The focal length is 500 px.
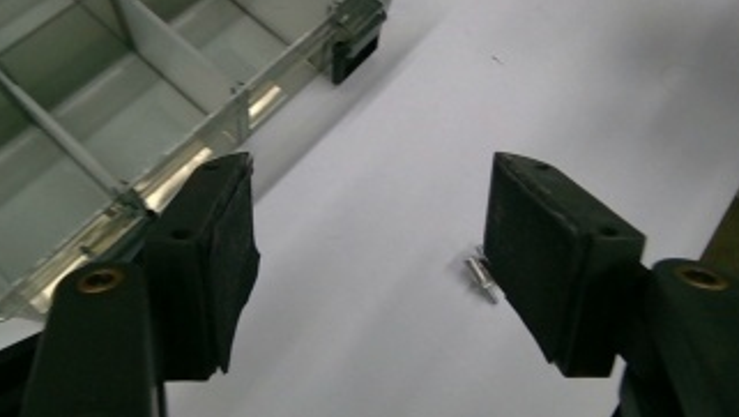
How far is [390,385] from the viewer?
178 millimetres

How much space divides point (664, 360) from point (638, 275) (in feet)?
0.045

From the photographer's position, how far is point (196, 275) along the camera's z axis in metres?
0.070

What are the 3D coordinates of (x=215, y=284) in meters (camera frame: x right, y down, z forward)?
(-0.023, 0.011, 0.074)

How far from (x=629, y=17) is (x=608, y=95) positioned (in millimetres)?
53

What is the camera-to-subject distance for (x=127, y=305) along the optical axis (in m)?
0.064

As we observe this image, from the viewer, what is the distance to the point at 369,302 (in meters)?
0.187

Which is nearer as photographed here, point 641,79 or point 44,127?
point 44,127

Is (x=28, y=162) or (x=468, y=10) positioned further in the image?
(x=468, y=10)

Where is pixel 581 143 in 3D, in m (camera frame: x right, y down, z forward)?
(0.094, -0.029, 0.228)

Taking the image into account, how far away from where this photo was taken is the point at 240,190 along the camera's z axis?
0.089 m

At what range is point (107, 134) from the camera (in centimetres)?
18.8

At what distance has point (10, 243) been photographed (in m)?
0.168

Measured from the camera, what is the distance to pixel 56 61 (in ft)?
0.556

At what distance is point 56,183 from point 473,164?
0.538 ft

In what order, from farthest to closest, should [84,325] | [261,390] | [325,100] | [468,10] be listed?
[468,10] > [325,100] > [261,390] > [84,325]

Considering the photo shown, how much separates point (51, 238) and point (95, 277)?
0.126 metres
